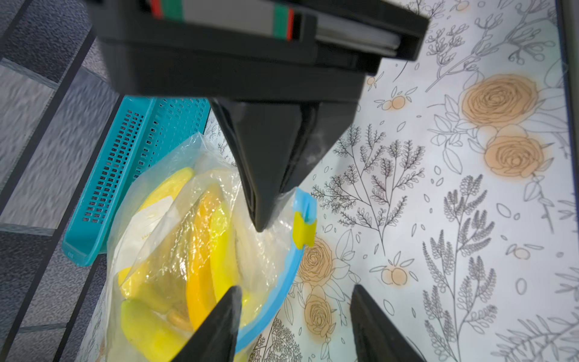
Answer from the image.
Along the hand's own axes, what displacement gets it to the basket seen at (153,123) in cm? Just the number. Count right and down and forward as positive. Answer: -21.6, -1.8, 25.7
